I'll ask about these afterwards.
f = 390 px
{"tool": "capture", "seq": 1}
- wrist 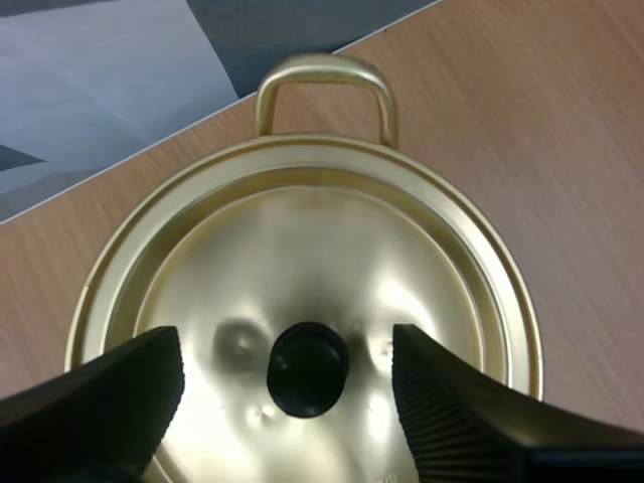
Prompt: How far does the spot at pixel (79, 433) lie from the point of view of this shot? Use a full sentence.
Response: Seen from the camera, the spot at pixel (79, 433) lies at a depth of 7.5 centimeters.

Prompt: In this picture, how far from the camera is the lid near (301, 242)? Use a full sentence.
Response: Measured from the camera, the lid near (301, 242) is 15.7 centimeters away.

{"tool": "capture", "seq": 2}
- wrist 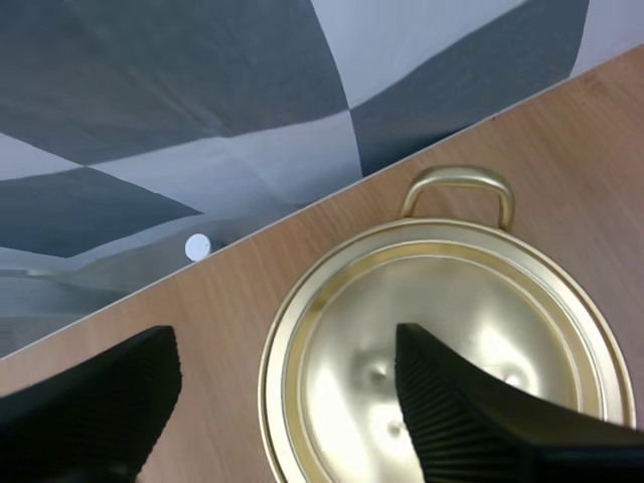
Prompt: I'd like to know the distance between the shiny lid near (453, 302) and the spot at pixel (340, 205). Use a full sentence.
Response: distance from the shiny lid near (453, 302) to the spot at pixel (340, 205) is roughly 11.8 centimeters

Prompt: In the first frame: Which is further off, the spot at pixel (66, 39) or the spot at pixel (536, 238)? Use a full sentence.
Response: Between the spot at pixel (66, 39) and the spot at pixel (536, 238), the more distant from the lens is the spot at pixel (536, 238).

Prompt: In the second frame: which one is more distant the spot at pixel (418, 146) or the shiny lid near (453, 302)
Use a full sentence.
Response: Between the spot at pixel (418, 146) and the shiny lid near (453, 302), the greater distance from the camera belongs to the spot at pixel (418, 146).

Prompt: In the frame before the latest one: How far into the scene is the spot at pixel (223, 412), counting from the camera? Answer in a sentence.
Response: The distance from the camera to the spot at pixel (223, 412) comes out to 14.7 centimeters.

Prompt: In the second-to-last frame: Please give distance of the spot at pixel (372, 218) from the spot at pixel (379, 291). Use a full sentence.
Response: Taking depth into account, the spot at pixel (372, 218) and the spot at pixel (379, 291) are 2.9 centimeters apart.

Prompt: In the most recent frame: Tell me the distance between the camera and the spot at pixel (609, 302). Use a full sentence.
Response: Measured from the camera, the spot at pixel (609, 302) is 24.2 centimeters away.

